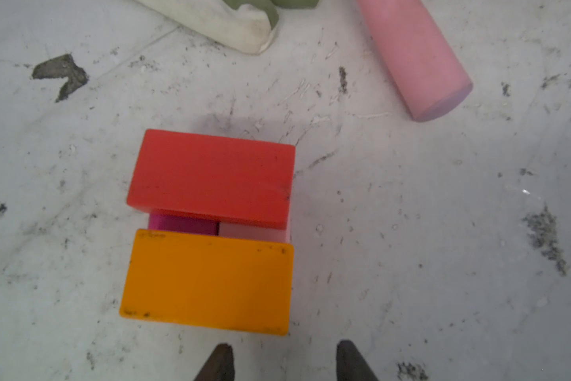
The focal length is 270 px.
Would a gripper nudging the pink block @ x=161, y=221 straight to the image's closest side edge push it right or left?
left

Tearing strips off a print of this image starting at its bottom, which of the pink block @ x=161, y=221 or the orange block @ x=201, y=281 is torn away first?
the orange block

